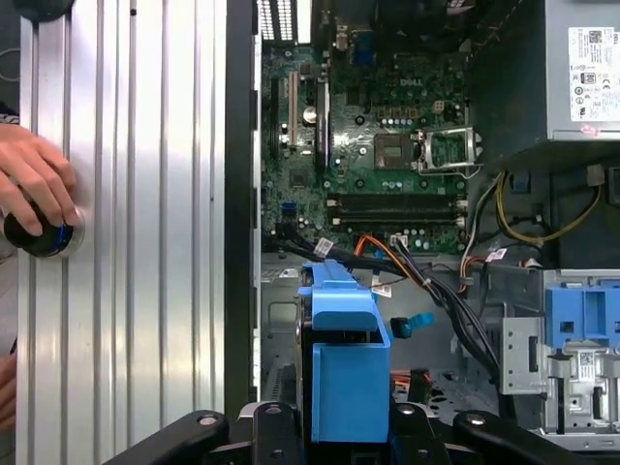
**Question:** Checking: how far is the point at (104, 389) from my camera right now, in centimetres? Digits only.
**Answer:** 46.0

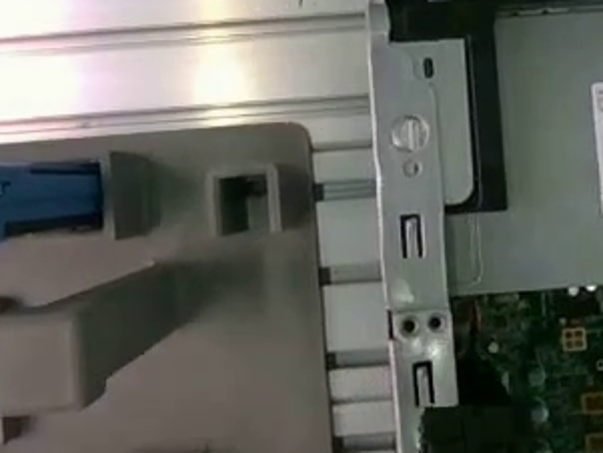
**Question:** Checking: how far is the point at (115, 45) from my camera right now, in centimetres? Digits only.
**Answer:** 38.8

